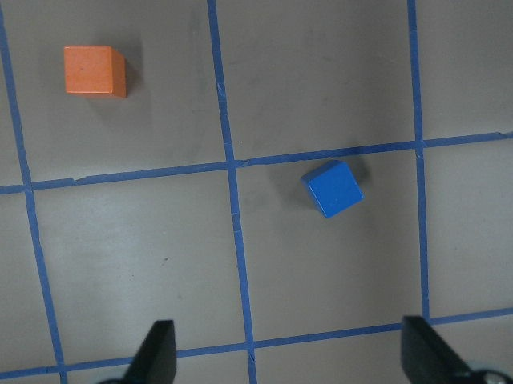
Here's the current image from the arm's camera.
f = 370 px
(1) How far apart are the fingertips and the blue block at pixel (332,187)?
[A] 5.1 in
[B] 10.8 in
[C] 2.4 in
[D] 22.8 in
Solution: B
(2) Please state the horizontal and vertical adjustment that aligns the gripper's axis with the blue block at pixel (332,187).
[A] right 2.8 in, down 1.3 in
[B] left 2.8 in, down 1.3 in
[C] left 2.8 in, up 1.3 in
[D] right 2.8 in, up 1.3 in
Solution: D
